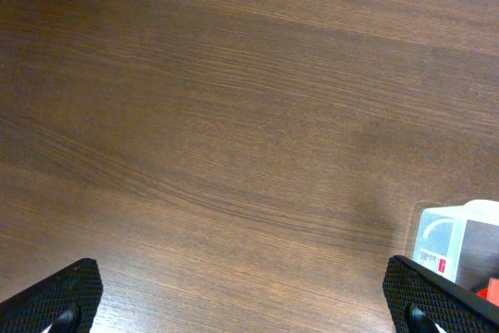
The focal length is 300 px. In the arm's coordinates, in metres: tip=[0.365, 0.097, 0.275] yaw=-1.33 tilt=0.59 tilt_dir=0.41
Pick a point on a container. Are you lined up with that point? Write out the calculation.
Container: at (480, 235)
Spot straight below the gripper: (268, 222)
Gap right in the image ≈ 0.249 m
Gap up in the image ≈ -0.012 m
Image right, in the arm's axes = (cos(yaw), sin(yaw)) = (cos(-1.33), sin(-1.33)) = (0.238, -0.971)
Image up, in the arm's axes = (-sin(yaw), cos(yaw)) = (0.971, 0.238)
Move = gap right · image right + gap up · image up = 0.249 · (0.238, -0.971) + (-0.012) · (0.971, 0.238) = (0.048, -0.245) m
Target = tip + move = (0.365, 0.097) + (0.048, -0.245) = (0.413, -0.148) m
Distance to move = √(0.048² + (-0.245)²) = 0.250 m
Lined up (within 0.02 m)? 0.250 ≥ 0.02, so no
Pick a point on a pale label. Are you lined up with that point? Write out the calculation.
Pale label: at (435, 249)
Spot straight below the gripper: (268, 222)
Gap right in the image ≈ 0.170 m
Gap up in the image ≈ -0.021 m
Image right, in the arm's axes = (cos(yaw), sin(yaw)) = (cos(-1.33), sin(-1.33)) = (0.238, -0.971)
Image up, in the arm's axes = (-sin(yaw), cos(yaw)) = (0.971, 0.238)
Move = gap right · image right + gap up · image up = 0.170 · (0.238, -0.971) + (-0.021) · (0.971, 0.238) = (0.020, -0.170) m
Target = tip + move = (0.365, 0.097) + (0.020, -0.170) = (0.385, -0.073) m
Distance to move = √(0.020² + (-0.170)²) = 0.171 m
Lined up (within 0.02 m)? 0.171 ≥ 0.02, so no
